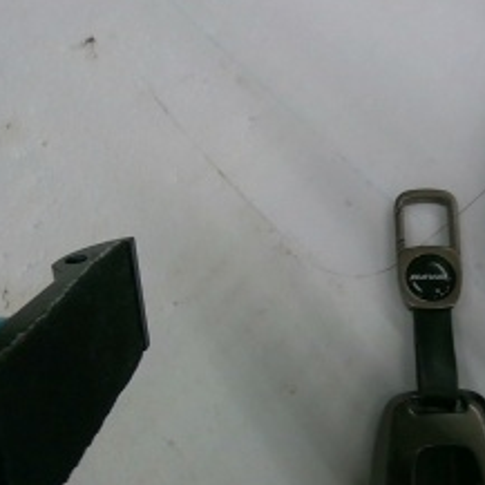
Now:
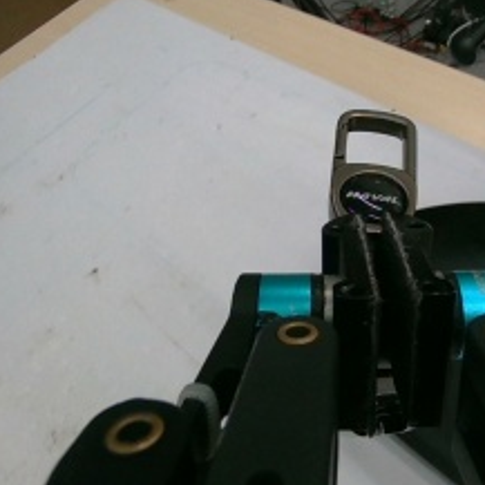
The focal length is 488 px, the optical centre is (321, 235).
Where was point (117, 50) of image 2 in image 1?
out of view
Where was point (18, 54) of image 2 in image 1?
out of view
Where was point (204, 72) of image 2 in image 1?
out of view
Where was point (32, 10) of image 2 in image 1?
out of view
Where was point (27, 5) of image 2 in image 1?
out of view
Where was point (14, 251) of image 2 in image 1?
out of view
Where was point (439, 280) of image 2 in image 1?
on the gripper
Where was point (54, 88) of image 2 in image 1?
out of view
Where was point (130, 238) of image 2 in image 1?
out of view
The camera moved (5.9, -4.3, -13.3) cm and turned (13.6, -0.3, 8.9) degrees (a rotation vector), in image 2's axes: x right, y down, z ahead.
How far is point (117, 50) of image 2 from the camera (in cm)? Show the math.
Same point in image 1: out of view, so can't triangulate
Depth by eye ~ 51.2 cm
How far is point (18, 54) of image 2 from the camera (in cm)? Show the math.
Same point in image 1: out of view, so can't triangulate
Depth by eye ~ 56.7 cm
